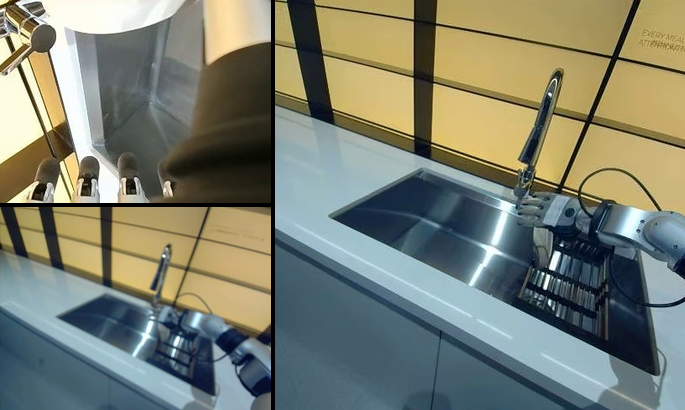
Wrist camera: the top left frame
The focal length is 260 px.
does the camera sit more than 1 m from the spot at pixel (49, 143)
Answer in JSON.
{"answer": false}
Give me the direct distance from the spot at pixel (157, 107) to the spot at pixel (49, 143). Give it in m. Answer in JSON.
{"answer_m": 0.331}
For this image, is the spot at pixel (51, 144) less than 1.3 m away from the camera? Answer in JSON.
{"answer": true}
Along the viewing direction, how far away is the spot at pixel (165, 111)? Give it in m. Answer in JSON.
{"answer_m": 0.726}
